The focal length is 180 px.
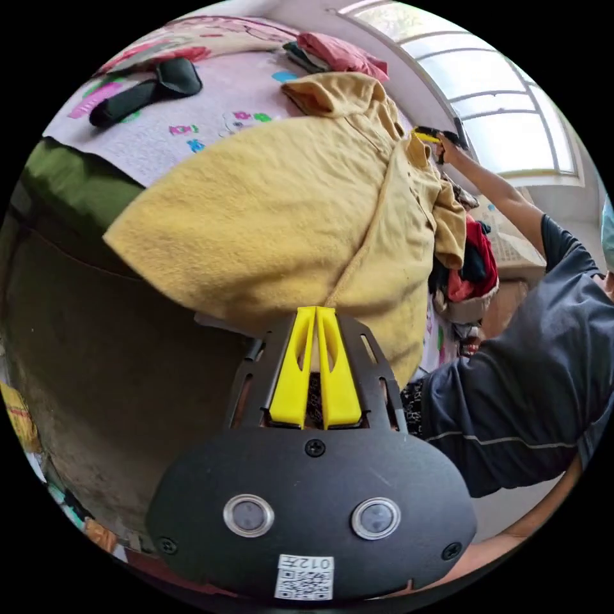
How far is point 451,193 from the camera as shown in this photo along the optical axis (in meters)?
0.484

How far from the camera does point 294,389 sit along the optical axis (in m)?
0.072

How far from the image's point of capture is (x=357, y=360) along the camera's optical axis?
84mm

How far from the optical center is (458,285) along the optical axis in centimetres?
58.4

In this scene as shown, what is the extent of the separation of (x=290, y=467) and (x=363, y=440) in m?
0.024

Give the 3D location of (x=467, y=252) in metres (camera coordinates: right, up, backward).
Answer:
(0.648, 0.243, -0.545)

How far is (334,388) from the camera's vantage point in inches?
2.83

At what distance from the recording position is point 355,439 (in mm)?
48

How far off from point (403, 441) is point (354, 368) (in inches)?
1.59

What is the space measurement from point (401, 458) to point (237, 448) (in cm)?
5.2

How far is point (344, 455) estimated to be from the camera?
0.144 feet

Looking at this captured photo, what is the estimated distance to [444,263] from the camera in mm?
529

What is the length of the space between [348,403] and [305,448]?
0.027 m

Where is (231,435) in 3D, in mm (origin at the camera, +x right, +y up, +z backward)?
(-26, -41, -48)

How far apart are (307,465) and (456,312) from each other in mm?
852

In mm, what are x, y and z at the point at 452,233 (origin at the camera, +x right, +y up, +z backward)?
(507, 276, -483)

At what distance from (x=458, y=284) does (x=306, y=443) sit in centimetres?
82.5

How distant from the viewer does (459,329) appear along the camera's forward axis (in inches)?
28.93
